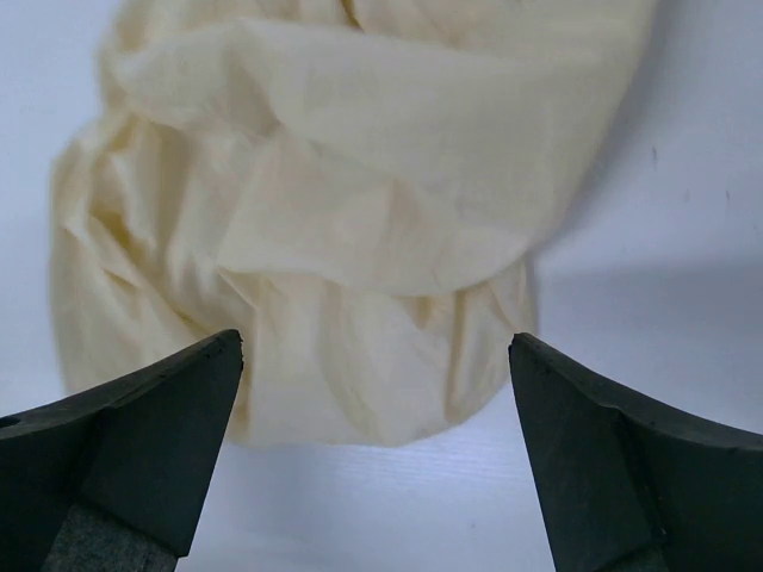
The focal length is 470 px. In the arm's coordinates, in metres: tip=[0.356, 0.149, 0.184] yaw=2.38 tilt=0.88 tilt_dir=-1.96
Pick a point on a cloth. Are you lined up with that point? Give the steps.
Cloth: pixel (329, 179)
Spot straight below the gripper: (489, 296)
Error right in the picture ≈ -0.099 m
Error up in the picture ≈ 0.074 m
Picture right, in the arm's axes = (cos(yaw), sin(yaw)) = (cos(2.38), sin(2.38)) = (-0.724, 0.690)
Picture up, in the arm's axes = (-sin(yaw), cos(yaw)) = (-0.690, -0.724)
Move = error right · picture right + error up · picture up = -0.099 · (-0.724, 0.690) + 0.074 · (-0.690, -0.724) = (0.021, -0.122) m
New position = tip + move = (0.356, 0.149) + (0.021, -0.122) = (0.377, 0.027) m
Length of the move = √(0.021² + (-0.122)²) = 0.124 m
Lined up (within 0.02 m)? 0.124 ≥ 0.02, so no
